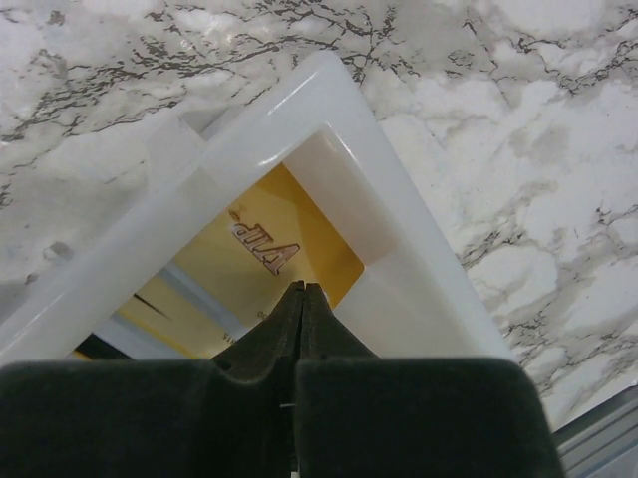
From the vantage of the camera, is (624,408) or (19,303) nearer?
(19,303)

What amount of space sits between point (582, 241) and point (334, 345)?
9.23 inches

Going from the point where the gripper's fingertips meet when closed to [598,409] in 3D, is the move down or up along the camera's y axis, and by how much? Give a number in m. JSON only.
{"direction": "down", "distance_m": 0.133}

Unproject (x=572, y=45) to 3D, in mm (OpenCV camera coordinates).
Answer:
(124, -98, 192)

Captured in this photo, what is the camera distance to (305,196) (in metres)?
0.155

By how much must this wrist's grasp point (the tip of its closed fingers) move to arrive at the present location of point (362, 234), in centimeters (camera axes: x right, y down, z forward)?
(2.1, -2.2, 0.2)

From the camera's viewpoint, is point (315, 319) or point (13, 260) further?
point (13, 260)

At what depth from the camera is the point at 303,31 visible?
0.463 feet

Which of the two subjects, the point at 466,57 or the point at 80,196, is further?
the point at 466,57

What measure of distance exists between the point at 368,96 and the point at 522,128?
0.301ft

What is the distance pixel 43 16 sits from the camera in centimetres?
11.2

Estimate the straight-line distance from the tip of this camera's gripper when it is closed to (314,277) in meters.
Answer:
0.020

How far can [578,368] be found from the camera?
0.307m

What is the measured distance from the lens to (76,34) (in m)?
0.117

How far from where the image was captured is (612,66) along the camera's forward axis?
20.7 centimetres

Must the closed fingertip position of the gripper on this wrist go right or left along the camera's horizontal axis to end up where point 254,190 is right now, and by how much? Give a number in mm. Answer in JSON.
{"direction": "left", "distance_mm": 19}

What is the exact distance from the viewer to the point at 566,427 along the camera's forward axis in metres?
0.337

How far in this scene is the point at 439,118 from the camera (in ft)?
0.579

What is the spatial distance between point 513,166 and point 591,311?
6.13 inches

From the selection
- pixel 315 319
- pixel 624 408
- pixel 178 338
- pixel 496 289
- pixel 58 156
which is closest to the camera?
pixel 315 319

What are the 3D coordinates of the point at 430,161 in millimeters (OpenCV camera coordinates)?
(51, -37, 183)

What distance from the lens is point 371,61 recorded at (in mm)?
155

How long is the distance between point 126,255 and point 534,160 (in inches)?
8.08

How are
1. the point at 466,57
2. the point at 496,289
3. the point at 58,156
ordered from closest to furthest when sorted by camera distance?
the point at 58,156, the point at 466,57, the point at 496,289

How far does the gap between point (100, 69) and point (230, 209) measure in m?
0.060

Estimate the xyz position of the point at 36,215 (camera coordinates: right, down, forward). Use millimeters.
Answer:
(-95, -9, 129)

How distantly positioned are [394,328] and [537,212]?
11.2 cm
